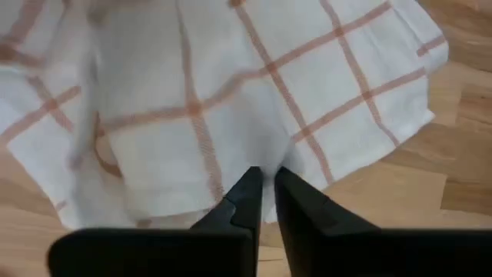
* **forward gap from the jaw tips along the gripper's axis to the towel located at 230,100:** 3 inches.
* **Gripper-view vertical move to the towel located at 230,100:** Up.
